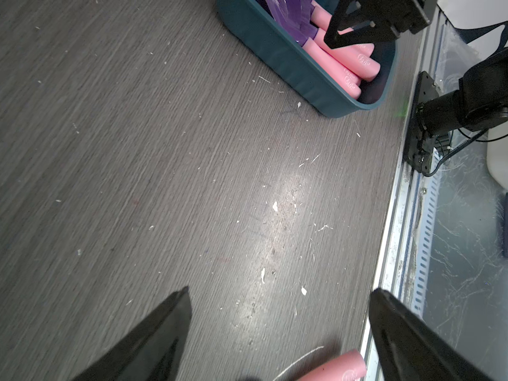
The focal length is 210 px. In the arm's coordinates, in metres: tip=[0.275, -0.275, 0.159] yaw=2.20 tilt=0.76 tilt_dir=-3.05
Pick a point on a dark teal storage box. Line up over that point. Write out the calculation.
Dark teal storage box: pixel (246, 19)
Going straight down, the gripper lands at: (216, 257)
Gap right in the picture ≈ 0.013 m
Gap up in the picture ≈ 0.234 m
Picture right, in the arm's axes = (cos(yaw), sin(yaw)) = (cos(2.20), sin(2.20)) = (-0.589, 0.808)
Picture up, in the arm's axes = (-sin(yaw), cos(yaw)) = (-0.808, -0.589)
Move = gap right × picture right + gap up × picture up = 0.013 × (-0.589, 0.808) + 0.234 × (-0.808, -0.589) = (-0.197, -0.127) m
Target = tip + move = (0.275, -0.275) + (-0.197, -0.127) = (0.078, -0.402) m
Distance to move = √((-0.197)² + (-0.127)²) = 0.234 m
Lined up already (within 0.02 m)? 0.234 ≥ 0.02, so no
